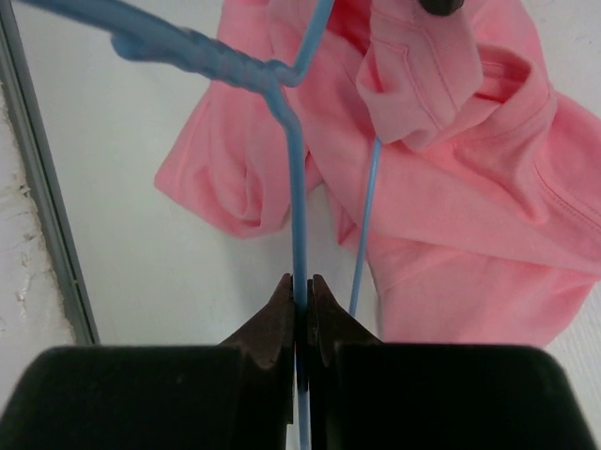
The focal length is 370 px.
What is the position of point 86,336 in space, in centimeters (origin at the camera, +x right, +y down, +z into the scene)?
(-15.5, 7.7, 26.0)

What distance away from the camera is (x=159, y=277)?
257mm

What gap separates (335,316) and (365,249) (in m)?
0.128

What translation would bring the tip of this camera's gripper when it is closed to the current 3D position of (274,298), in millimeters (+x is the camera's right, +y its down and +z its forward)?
(-8, -1, -33)

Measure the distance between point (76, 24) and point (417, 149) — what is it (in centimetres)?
27.4

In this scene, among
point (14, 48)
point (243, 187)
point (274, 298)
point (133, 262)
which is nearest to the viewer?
point (274, 298)

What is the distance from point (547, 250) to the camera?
19.0 cm

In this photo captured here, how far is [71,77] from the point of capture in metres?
0.278

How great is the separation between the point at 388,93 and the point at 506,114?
6.7 centimetres

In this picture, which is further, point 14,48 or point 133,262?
point 14,48

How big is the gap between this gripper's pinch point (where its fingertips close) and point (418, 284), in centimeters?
8.8

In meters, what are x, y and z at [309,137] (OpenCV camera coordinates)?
(0.003, -0.052, 0.215)

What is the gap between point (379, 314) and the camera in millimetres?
235

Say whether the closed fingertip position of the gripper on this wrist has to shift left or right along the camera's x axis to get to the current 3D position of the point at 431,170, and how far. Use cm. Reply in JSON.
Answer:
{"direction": "right", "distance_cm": 7.1}

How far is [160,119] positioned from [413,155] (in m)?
0.180

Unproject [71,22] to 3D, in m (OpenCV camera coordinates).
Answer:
(-0.179, -0.158, 0.281)

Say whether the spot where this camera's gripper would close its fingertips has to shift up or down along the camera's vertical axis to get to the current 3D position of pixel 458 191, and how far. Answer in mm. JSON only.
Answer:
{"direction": "up", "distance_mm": 43}

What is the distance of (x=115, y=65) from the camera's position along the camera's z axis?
27.4cm

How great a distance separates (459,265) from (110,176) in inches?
9.57

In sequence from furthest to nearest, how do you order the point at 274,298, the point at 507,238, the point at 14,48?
the point at 14,48 > the point at 507,238 > the point at 274,298

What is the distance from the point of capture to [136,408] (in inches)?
1.19

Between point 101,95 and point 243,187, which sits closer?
point 243,187

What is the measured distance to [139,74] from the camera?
271 mm

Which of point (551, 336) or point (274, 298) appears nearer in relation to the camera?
point (274, 298)

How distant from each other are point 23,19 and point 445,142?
0.331 m

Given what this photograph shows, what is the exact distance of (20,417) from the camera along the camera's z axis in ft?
0.098

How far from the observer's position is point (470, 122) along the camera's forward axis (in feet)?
0.642
